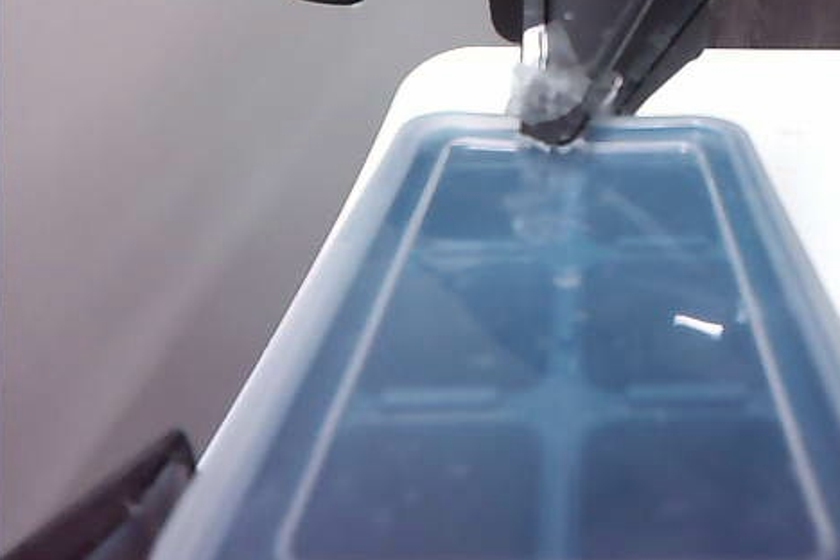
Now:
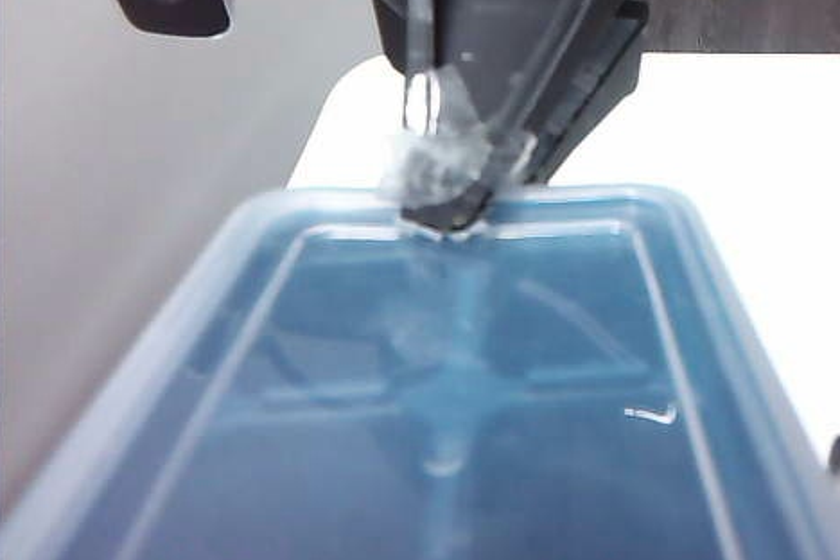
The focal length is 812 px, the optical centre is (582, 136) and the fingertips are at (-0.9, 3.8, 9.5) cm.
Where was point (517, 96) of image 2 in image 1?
[608, 46]
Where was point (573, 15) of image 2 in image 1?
out of view
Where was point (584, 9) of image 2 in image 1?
out of view
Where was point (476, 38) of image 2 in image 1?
[576, 2]
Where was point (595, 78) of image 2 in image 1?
[668, 38]
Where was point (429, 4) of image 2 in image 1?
out of view
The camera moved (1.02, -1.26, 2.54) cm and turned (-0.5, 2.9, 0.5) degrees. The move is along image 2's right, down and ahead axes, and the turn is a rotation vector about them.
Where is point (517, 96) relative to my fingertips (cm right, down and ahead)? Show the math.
Same point in image 1: (608, 46)
Lens distortion: small
With the camera's turn undone = (608, 46) rotated by (0.5, -2.9, -0.5) degrees = (566, 39)
Shift in y = 39 − 96 = -57 px
Pixels from centre = 39 − 136 = -97 px
Depth = (focal length × move down − pixels from centre × move ahead) ÷ shift = (812 × (-1.26) − (-97) × 2.54) ÷ (-57) = (-1023.12 − (-246.38)) ÷ (-57) = -776.74 ÷ (-57) = 13.6 cm
Right of the camera = (x − centre x) × depth ÷ focal length = (517 − 582) × 13.6 ÷ 812 = -1.1 cm
Down from the camera = (y − centre y) × depth ÷ focal length = (96 − 136) × 13.6 ÷ 812 = -0.7 cm
From the fingertips = (right, down, depth) − fingertips = (-1.1, -0.7, 13.6) − (-0.9, 3.8, 9.5) = (-0.2, -4.5, 4.1) cm
If I closed now, would that point be between the fingertips? no
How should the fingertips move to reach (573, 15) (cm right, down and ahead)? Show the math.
Same point in image 1: out of view, so can't triangulate
Estimated depth ≈ 14.6 cm
Right of the camera = (x − centre x) × depth ÷ focal length = (573 − 582) × 14.6 ÷ 812 = -0.2 cm
Down from the camera = (y − centre y) × depth ÷ focal length = (15 − 136) × 14.6 ÷ 812 = -2.2 cm
From the fingertips = (right, down, depth) − fingertips = (-0.2, -2.2, 14.6) − (-0.9, 3.8, 9.5) = (0.7, -6.0, 5.1) cm
If I closed now, would that point be between the fingertips? no
